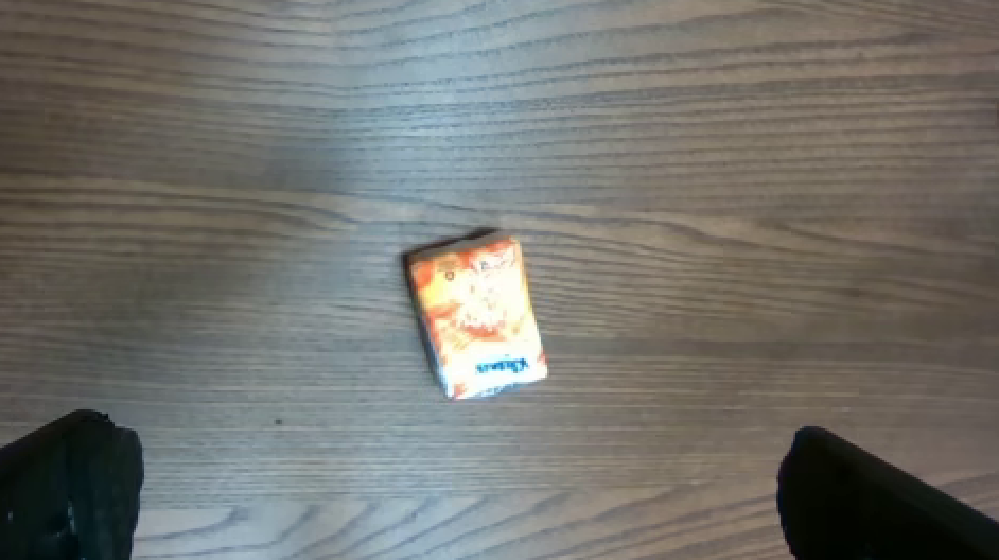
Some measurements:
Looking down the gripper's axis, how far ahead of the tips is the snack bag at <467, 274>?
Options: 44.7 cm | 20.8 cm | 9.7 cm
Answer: 20.8 cm
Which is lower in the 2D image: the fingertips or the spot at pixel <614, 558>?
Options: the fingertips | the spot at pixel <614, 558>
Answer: the spot at pixel <614, 558>
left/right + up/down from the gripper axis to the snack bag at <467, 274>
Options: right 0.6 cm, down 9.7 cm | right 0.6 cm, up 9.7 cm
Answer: right 0.6 cm, down 9.7 cm
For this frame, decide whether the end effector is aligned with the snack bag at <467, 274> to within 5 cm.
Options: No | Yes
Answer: No
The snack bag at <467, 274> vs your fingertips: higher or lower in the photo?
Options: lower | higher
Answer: higher
